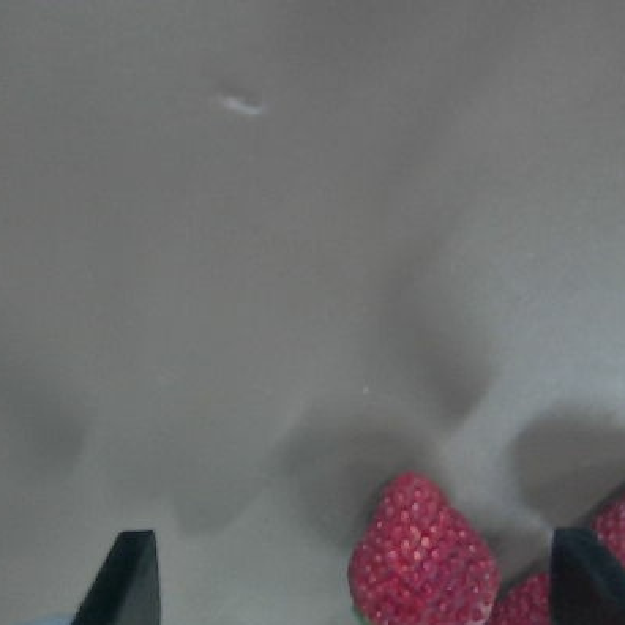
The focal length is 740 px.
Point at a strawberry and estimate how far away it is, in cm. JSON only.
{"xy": [422, 575], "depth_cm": 14.8}
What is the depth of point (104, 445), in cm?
15.3
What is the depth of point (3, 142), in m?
0.119
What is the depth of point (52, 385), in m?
0.145
